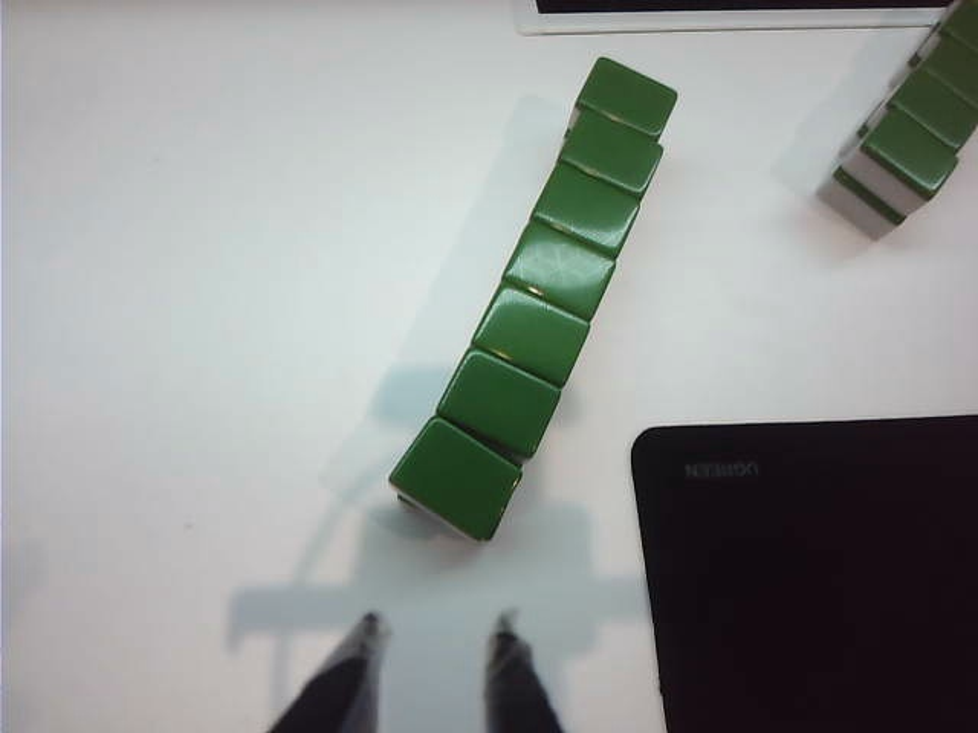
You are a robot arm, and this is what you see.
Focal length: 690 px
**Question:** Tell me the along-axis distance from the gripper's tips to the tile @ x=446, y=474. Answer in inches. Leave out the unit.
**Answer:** 6.0

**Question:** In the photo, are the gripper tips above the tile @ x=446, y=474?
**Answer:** No.

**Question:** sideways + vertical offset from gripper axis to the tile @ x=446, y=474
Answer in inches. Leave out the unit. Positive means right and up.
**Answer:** [-0.5, -3.5]

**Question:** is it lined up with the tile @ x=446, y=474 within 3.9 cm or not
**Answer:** No.

